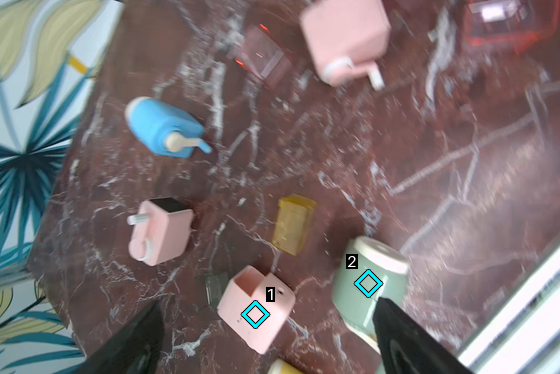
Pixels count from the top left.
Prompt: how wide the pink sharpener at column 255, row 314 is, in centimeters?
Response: 8.0 cm.

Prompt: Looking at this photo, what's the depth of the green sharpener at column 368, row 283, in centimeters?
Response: 20.4 cm.

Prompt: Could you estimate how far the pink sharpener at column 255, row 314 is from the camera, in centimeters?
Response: 27.3 cm.

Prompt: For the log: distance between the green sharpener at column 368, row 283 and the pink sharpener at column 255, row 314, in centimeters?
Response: 14.1 cm.

